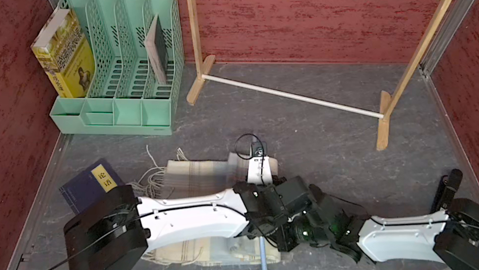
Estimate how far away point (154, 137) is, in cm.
104.5
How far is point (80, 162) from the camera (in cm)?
99.2
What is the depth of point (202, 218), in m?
0.516
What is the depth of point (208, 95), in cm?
115.5
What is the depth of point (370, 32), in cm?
117.3
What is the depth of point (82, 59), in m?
1.063
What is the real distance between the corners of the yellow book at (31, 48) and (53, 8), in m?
0.146
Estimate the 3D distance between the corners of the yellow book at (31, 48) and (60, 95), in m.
0.158
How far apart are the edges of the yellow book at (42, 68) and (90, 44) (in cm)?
17.0
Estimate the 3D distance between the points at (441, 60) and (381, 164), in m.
0.472
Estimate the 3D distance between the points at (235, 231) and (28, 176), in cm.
67.7
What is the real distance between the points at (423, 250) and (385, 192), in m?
0.429
